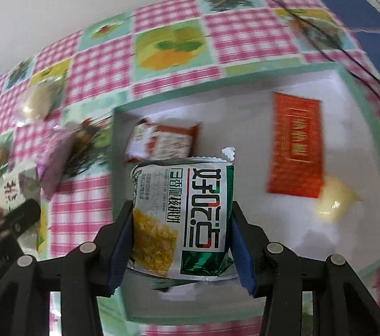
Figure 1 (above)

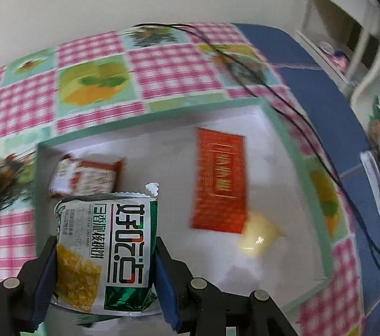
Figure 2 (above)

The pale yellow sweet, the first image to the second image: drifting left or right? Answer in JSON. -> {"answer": "left"}
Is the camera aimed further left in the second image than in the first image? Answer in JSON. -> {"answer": "no"}
